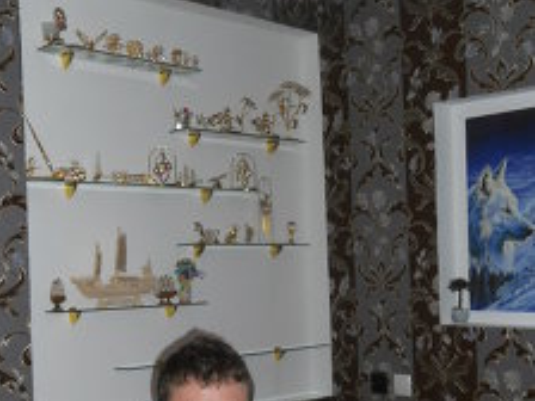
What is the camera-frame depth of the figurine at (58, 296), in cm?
271.5
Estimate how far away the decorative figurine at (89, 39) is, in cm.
274.8
